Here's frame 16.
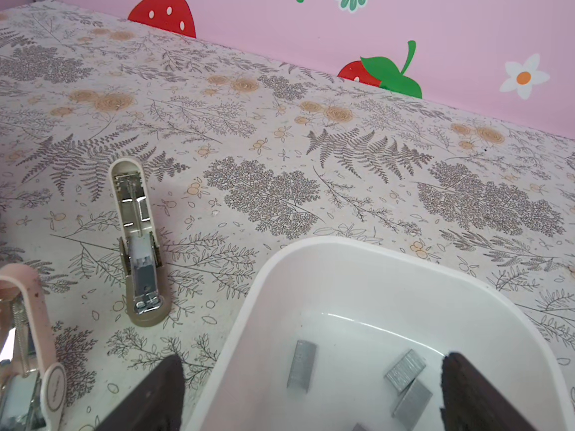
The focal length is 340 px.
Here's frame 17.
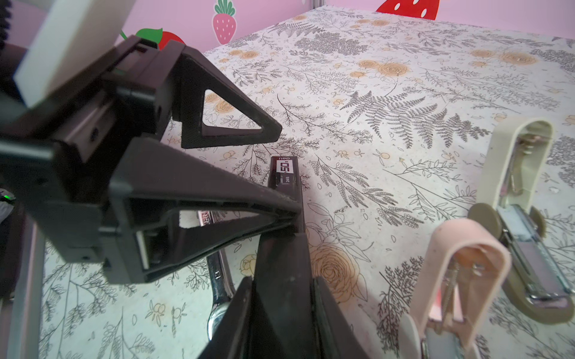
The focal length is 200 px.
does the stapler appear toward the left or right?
right
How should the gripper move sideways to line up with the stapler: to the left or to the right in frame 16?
left
